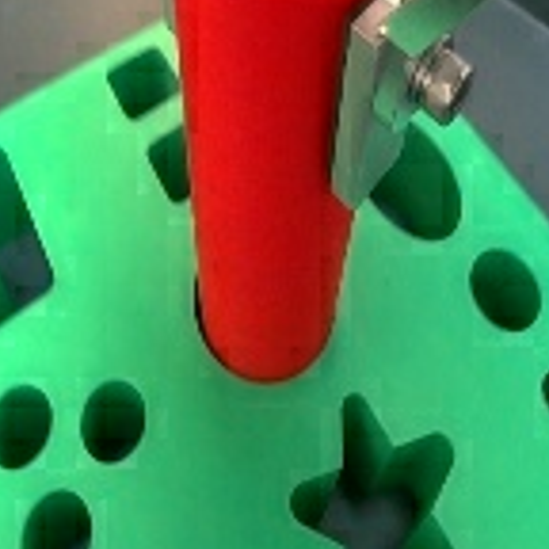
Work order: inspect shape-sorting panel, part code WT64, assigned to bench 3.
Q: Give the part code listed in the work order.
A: The part code is WT64.
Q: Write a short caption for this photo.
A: A red, round-ended piece stands over a green panel with cut-outs of various shapes.
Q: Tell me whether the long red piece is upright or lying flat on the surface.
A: It is upright.
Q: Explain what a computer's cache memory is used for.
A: Cache memory keeps frequently used data close to the processor so it can be reached quickly.
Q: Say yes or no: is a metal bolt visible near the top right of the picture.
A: Yes, a metal bolt can be seen near the top right.
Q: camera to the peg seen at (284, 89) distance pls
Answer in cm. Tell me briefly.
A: Measured from the camera, the peg seen at (284, 89) is 11.4 cm away.
